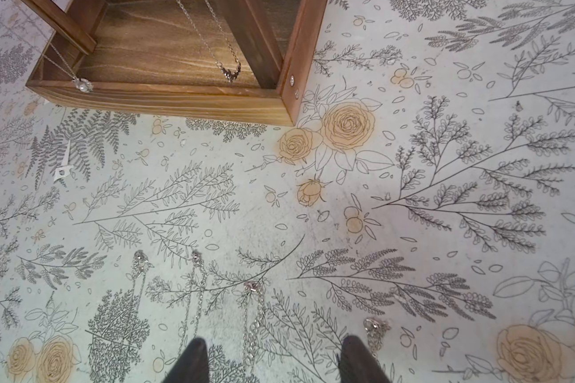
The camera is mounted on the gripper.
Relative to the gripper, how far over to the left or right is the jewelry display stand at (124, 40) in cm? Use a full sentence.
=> For the fingers to line up with the jewelry display stand at (124, 40), the hand should shift 16.9 centimetres to the left.
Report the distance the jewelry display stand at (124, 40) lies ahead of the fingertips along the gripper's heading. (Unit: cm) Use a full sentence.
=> Along the gripper's pointing direction, the jewelry display stand at (124, 40) lies ahead of the fingertips by 30.2 centimetres.
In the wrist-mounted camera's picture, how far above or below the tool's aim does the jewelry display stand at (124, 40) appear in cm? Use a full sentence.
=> To line the gripper up with the jewelry display stand at (124, 40) in its own frame, it must move 7.8 centimetres up.
